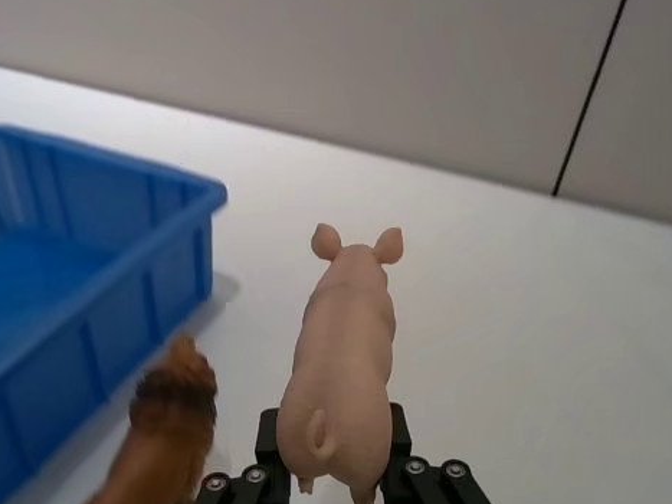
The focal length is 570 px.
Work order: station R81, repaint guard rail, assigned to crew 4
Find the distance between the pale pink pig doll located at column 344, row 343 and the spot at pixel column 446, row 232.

Around 30.8 cm, point to point.

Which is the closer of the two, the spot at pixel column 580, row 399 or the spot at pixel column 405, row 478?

The spot at pixel column 405, row 478 is nearer the lens.

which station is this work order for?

It's for station R81.

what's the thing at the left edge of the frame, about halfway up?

It's a blue plastic bin.

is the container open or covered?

It's open at the top, with no lid on it.

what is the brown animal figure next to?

It's between the blue bin and the pink pig figure.

